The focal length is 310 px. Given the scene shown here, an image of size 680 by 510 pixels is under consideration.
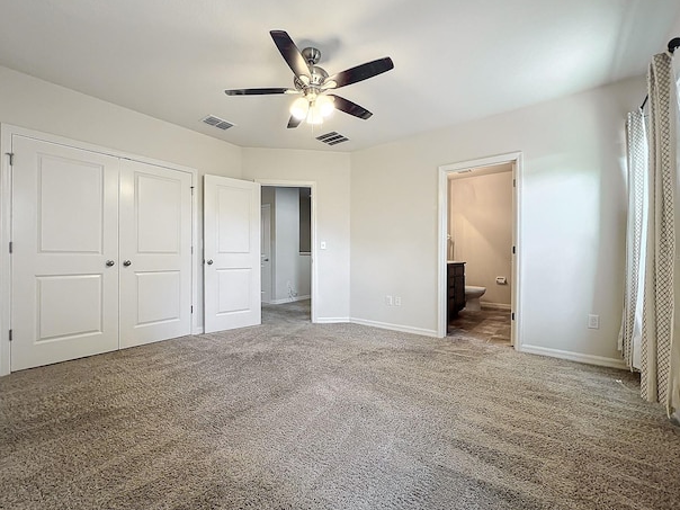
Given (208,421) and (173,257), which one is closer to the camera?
(208,421)

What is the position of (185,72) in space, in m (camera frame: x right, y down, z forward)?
(-1.31, -1.54, 2.61)

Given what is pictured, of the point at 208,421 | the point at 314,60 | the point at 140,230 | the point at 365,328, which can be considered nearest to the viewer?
the point at 208,421

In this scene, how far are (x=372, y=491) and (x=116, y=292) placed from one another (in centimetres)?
324

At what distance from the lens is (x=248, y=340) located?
3.64 metres

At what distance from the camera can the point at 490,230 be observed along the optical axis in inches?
238

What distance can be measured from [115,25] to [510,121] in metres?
3.54

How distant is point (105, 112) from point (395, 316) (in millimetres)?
4060

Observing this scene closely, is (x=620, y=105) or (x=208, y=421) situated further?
(x=620, y=105)

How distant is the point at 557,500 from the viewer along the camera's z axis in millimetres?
1221

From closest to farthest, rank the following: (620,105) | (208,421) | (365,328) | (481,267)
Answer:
(208,421) → (620,105) → (365,328) → (481,267)

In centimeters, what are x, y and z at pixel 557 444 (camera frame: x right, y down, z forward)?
(114, 99, 160)

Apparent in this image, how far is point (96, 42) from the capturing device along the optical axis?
224 cm

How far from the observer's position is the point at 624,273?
107 inches

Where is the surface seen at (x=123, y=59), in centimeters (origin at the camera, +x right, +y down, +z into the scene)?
(-171, -154, 243)

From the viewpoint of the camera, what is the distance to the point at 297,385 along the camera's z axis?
2346mm

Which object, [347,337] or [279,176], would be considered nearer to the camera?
[347,337]

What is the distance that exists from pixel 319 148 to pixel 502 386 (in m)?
3.67

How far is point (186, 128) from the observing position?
12.6ft

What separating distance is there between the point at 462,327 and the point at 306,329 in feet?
7.22

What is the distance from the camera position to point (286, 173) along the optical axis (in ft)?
14.9

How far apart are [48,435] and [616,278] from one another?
14.1 feet

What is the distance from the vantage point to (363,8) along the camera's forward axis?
1.87m
